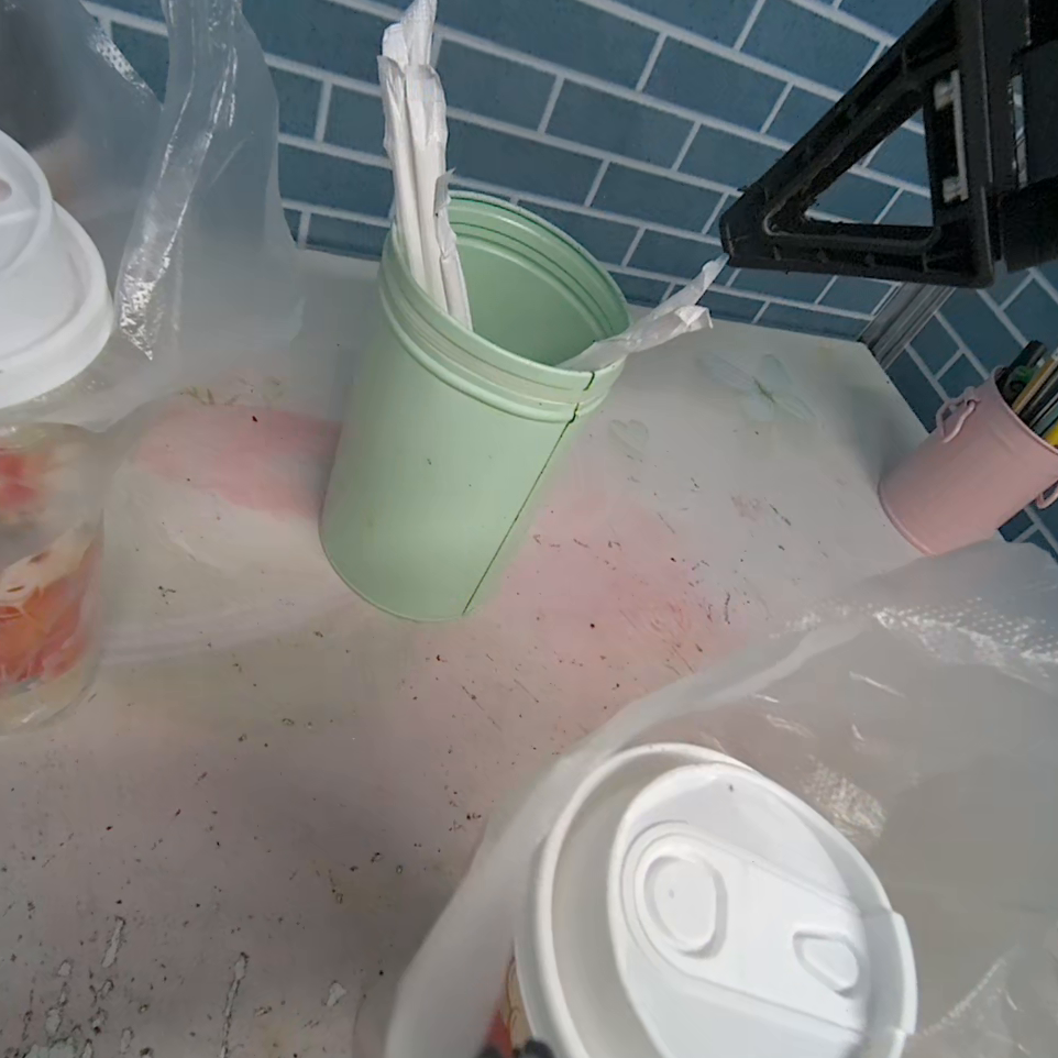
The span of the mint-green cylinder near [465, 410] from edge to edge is 0.10 m.
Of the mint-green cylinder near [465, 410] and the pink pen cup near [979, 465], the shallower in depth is the mint-green cylinder.
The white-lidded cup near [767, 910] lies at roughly 0.12 m from the camera.
